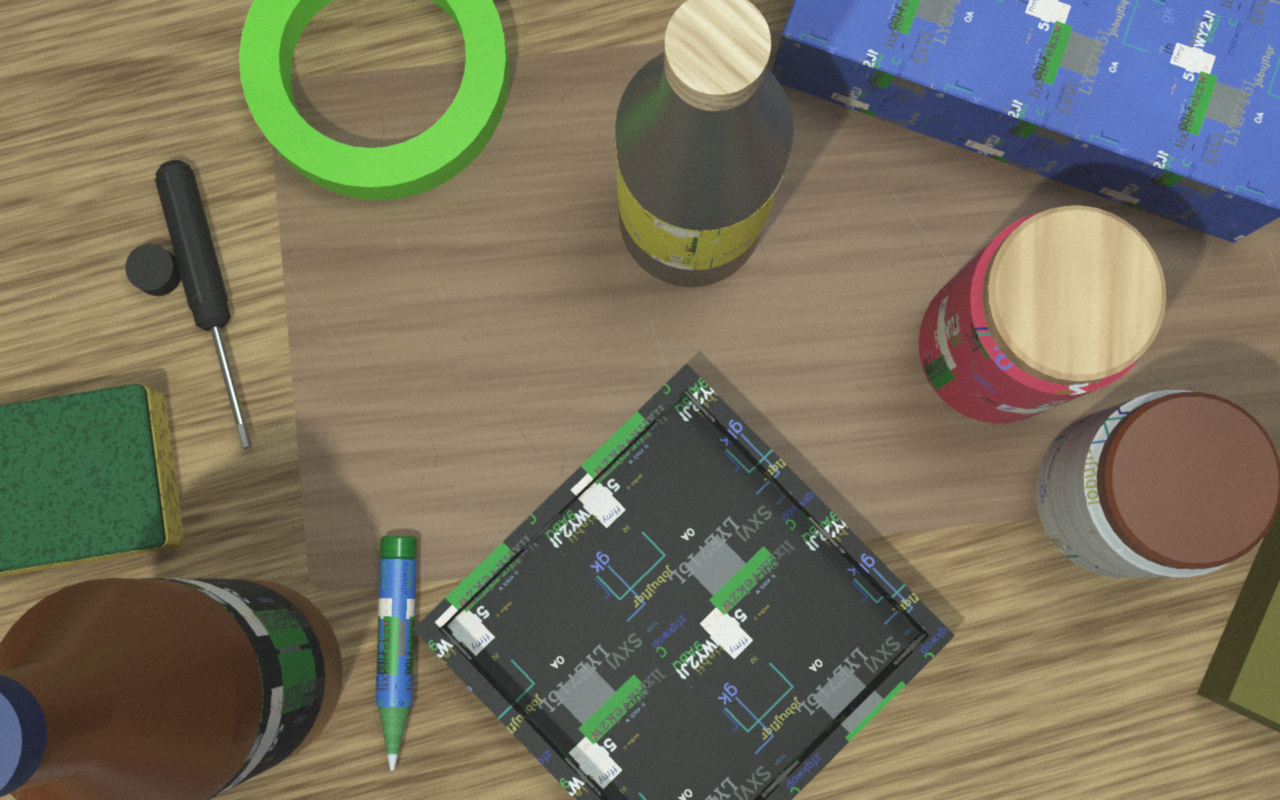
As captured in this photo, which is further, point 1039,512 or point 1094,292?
point 1039,512

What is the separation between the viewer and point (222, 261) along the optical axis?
71.2 cm

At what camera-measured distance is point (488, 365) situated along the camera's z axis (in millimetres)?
707

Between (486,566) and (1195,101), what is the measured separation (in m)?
0.327

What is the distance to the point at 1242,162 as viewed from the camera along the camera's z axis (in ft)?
2.150

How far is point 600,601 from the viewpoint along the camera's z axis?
2.278 feet

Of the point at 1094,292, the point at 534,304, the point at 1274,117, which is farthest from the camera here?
the point at 534,304

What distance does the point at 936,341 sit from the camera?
0.663 metres

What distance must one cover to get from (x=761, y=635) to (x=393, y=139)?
25.5 cm

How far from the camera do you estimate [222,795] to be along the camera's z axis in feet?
2.262

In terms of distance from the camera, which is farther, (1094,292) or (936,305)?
(936,305)

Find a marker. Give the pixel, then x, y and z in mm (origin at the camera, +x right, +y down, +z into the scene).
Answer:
(395,638), at (-97, 95, 681)

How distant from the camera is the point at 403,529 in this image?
70.0 cm

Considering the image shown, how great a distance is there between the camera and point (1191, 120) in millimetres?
657

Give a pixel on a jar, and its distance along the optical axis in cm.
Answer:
(1160, 486), 60.2 cm

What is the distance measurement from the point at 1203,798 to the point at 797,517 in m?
0.198

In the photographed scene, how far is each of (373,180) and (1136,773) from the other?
1.276ft

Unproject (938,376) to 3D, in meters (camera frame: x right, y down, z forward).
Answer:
(0.118, -0.009, 0.680)

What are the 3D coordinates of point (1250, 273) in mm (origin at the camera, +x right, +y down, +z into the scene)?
(253, -52, 713)
